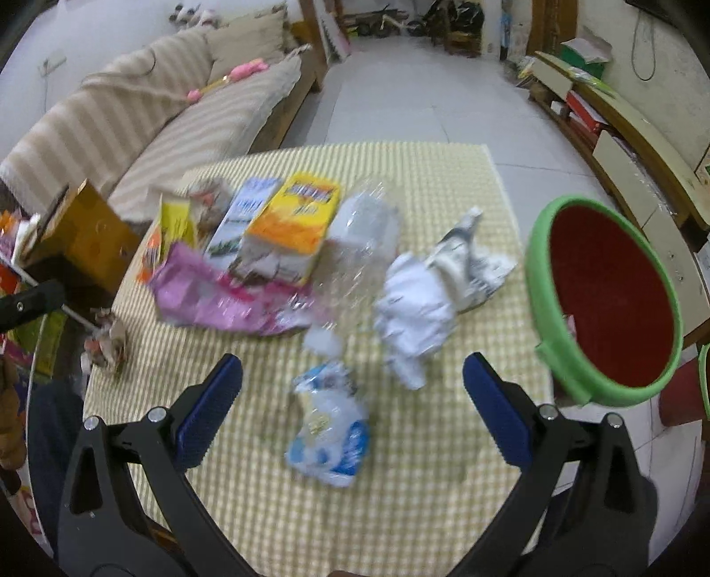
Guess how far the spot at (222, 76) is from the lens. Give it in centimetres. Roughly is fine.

108 cm

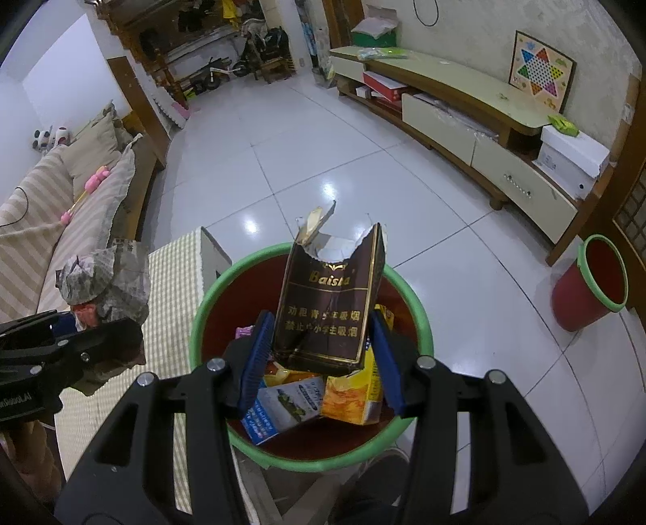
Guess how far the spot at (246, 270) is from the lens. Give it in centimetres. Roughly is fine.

28 cm

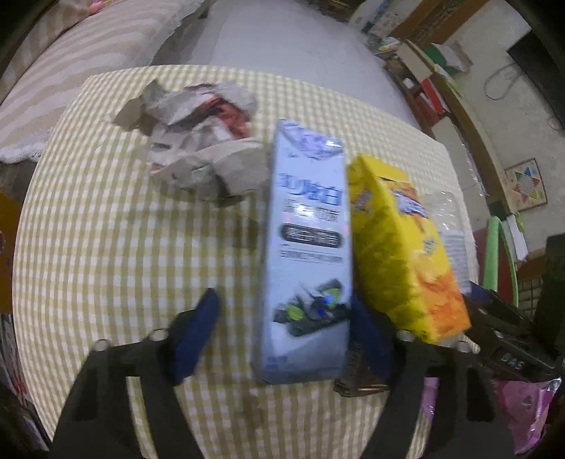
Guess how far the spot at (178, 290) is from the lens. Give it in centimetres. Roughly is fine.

11 cm

